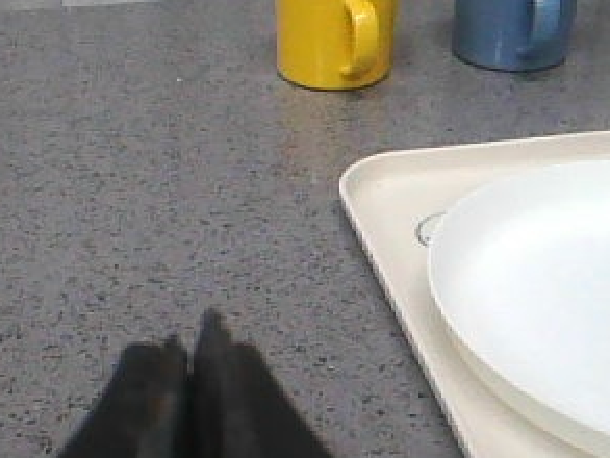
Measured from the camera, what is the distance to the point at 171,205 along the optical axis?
482mm

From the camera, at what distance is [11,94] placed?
1.935 ft

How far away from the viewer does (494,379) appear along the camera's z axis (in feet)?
1.177

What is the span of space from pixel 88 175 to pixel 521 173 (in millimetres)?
208

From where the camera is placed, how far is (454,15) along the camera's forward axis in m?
0.645

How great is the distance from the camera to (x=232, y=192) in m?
0.494

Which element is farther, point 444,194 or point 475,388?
point 444,194

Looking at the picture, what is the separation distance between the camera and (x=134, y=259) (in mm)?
441

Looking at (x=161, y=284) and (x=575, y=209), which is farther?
(x=575, y=209)

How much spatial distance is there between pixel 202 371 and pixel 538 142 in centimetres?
42.8

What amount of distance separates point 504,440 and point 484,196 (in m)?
0.136

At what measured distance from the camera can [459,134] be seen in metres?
0.554

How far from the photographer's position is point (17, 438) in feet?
1.129

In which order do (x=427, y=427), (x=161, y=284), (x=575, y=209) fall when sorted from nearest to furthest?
(x=427, y=427), (x=161, y=284), (x=575, y=209)

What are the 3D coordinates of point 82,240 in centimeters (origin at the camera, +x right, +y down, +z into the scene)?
(-10.0, 0.5, 45.3)

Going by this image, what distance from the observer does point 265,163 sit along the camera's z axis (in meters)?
0.522

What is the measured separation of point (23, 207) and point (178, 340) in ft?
0.425

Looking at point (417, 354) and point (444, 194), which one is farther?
point (444, 194)

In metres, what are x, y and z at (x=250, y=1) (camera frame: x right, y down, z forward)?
(-0.039, -0.166, 0.735)

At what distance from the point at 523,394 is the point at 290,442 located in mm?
268

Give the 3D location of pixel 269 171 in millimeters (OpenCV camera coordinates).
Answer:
(-18, -29, 513)

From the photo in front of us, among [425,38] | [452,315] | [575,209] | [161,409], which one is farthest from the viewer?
[425,38]

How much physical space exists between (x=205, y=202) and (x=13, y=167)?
0.350 ft
